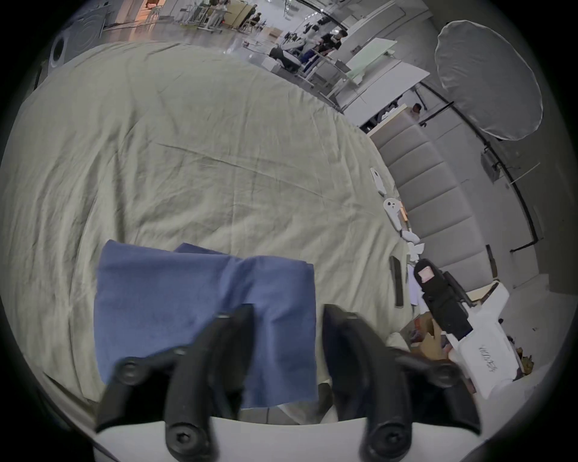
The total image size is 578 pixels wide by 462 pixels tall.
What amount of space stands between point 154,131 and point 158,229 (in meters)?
0.181

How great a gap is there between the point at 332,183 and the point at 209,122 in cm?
33.0

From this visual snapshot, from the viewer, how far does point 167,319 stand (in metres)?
0.134

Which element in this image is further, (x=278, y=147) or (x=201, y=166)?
(x=278, y=147)

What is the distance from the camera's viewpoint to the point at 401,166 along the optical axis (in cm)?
81.2

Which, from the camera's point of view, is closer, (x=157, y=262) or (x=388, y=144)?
(x=157, y=262)

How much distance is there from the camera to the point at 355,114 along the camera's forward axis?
2468 mm

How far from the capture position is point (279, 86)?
21.94 inches

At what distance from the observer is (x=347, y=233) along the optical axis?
0.387 meters

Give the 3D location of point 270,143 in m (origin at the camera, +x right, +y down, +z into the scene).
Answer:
(-0.042, -0.199, 0.353)

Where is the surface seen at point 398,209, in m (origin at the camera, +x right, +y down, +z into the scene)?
(0.429, -0.087, 0.584)

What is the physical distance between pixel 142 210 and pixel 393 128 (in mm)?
1286

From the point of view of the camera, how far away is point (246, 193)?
26.4 centimetres

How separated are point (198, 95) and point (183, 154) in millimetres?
217

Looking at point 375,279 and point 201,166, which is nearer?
point 201,166

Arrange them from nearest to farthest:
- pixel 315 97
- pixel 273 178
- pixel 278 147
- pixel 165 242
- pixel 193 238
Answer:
pixel 165 242, pixel 193 238, pixel 273 178, pixel 278 147, pixel 315 97

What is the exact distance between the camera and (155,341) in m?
0.116

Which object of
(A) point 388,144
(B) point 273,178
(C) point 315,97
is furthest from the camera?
(A) point 388,144

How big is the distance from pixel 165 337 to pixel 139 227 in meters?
0.130

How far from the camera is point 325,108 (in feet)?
2.490

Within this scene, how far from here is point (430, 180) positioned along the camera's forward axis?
25.99 inches

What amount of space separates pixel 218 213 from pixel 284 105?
19.62 inches

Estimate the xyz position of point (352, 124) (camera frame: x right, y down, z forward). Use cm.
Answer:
(41.3, -69.9, 93.0)
